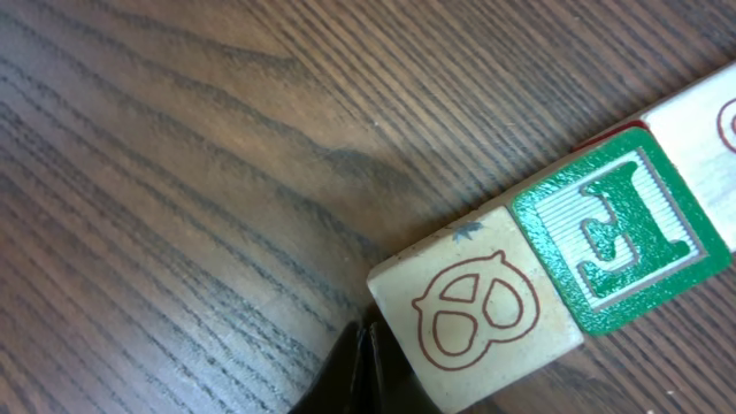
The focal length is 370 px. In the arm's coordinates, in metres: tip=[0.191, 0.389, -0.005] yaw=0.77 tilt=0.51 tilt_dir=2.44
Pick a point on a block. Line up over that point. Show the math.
Block: pixel (478, 317)
Spot straight below the gripper: (364, 337)
Error right in the image ≈ 0.023 m
Error up in the image ≈ 0.012 m
Image right, in the arm's axes = (cos(yaw), sin(yaw)) = (cos(0.77), sin(0.77)) = (0.718, 0.696)
Image up, in the arm's axes = (-sin(yaw), cos(yaw)) = (-0.696, 0.718)
Move = error right · image right + error up · image up = 0.023 · (0.718, 0.696) + 0.012 · (-0.696, 0.718) = (0.008, 0.025) m
Target = tip + move = (0.191, 0.389) + (0.008, 0.025) = (0.199, 0.414) m
Distance to move = √(0.008² + 0.025²) = 0.026 m
Lined up before moving (within 0.02 m)? 0.026 ≥ 0.02, so no
